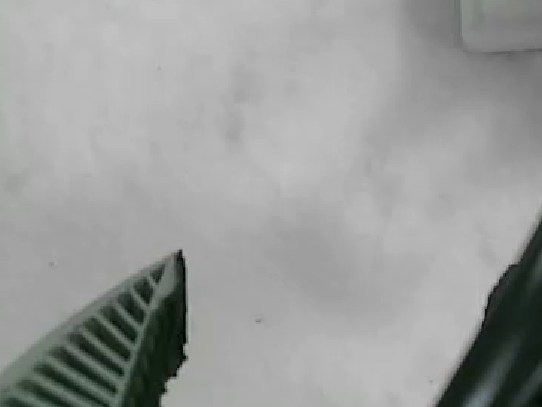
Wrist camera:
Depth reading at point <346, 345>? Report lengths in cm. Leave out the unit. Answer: 17.3
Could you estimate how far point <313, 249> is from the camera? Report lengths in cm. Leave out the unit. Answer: 17.7
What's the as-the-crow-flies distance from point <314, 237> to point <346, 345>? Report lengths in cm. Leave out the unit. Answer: 2.8
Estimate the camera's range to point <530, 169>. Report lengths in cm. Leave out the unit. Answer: 17.2
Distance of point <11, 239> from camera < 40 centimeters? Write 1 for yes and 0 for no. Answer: 1
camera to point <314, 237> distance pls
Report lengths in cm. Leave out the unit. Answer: 17.7
